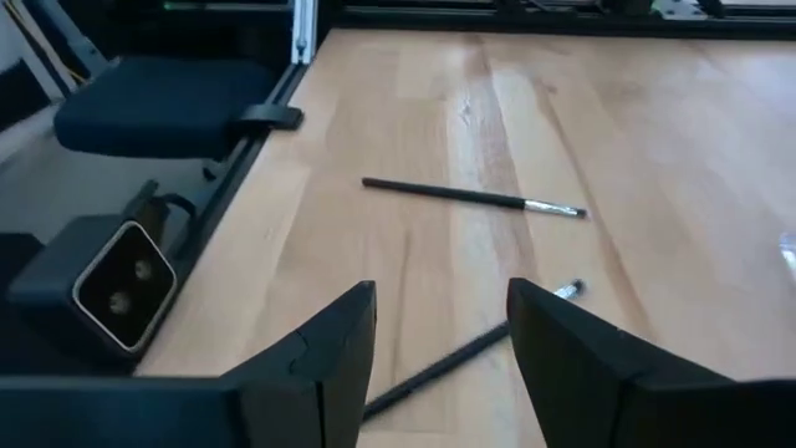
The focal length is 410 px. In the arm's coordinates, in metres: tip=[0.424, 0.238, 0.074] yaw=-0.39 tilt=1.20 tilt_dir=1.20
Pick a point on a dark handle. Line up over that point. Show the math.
Dark handle: pixel (440, 192)
Going straight down, the gripper lands at: (435, 416)
Gap right in the picture ≈ 0.012 m
Gap up in the picture ≈ 0.137 m
Picture right, in the arm's axes = (cos(yaw), sin(yaw)) = (cos(-0.39), sin(-0.39)) = (0.925, -0.380)
Picture up, in the arm's axes = (-sin(yaw), cos(yaw)) = (0.380, 0.925)
Move = gap right × picture right + gap up × picture up = 0.012 × (0.925, -0.380) + 0.137 × (0.380, 0.925) = (0.063, 0.122) m
Target = tip + move = (0.424, 0.238) + (0.063, 0.122) = (0.487, 0.360) m
Distance to move = √(0.063² + 0.122²) = 0.137 m
Lined up already (within 0.02 m)? 0.137 ≥ 0.02, so no
